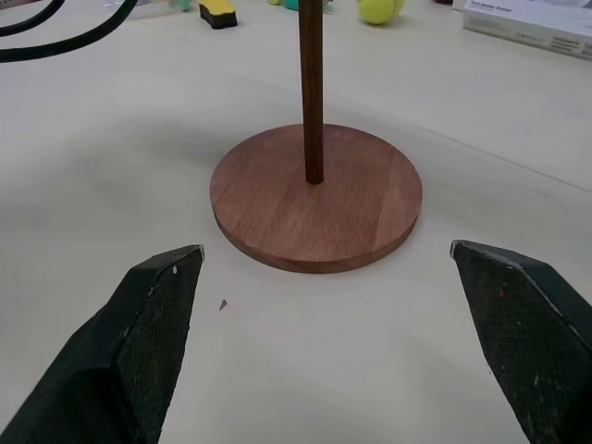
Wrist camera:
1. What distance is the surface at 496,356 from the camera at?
Roughly 8.0 centimetres.
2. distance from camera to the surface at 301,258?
Depth: 20.2 centimetres.
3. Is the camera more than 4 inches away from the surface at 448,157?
Yep.
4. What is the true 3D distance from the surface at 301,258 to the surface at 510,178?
Around 17.0 centimetres.
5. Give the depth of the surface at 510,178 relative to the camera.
26.0 centimetres or so.
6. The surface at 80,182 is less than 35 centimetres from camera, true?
Yep.
